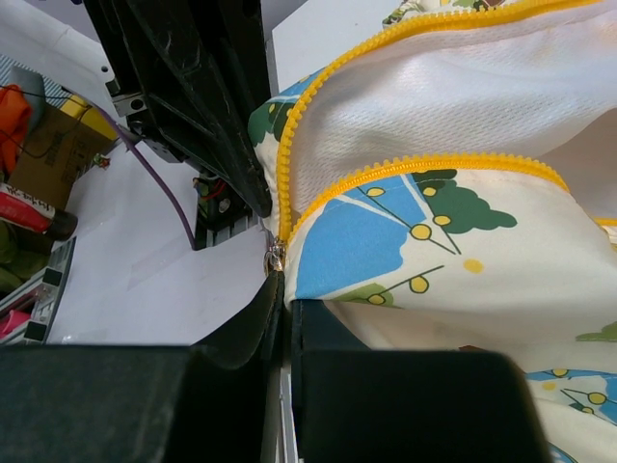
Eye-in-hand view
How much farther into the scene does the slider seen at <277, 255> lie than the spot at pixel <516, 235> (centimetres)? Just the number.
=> 4.2
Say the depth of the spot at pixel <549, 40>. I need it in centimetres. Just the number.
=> 13.4
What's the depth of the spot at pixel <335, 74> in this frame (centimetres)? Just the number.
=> 13.8
